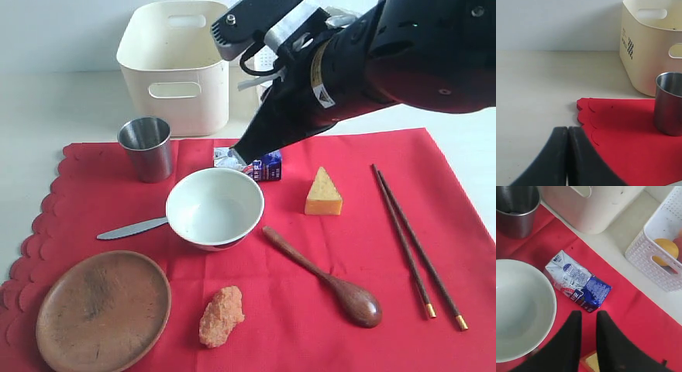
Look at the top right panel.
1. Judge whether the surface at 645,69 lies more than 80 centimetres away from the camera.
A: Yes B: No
B: No
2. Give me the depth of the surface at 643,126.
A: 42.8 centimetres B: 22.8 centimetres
A: 42.8 centimetres
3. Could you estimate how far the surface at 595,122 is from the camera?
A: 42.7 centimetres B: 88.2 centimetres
A: 42.7 centimetres
